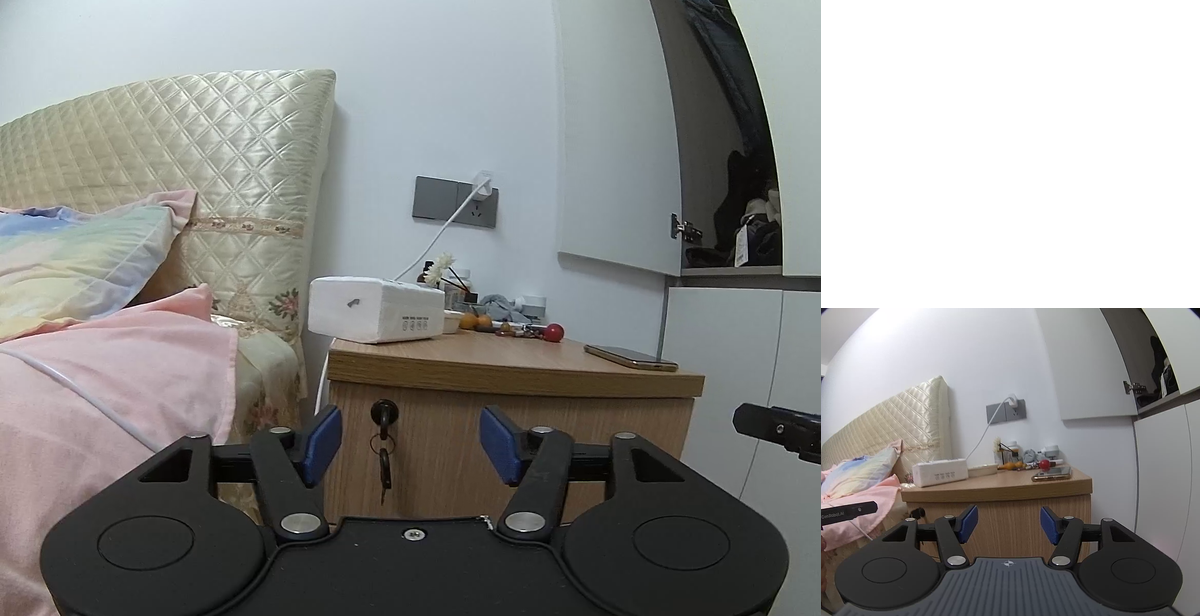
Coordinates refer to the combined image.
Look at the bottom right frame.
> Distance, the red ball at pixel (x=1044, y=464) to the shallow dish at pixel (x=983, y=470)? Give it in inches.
7.1 inches
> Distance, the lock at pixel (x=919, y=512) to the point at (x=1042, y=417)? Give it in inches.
22.7 inches
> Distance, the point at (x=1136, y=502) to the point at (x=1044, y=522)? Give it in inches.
29.9 inches
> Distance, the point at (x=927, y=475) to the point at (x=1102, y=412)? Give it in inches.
26.0 inches
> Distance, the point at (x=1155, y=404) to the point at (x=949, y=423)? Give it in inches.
33.9 inches
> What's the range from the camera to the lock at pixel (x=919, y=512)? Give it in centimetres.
34.3 centimetres
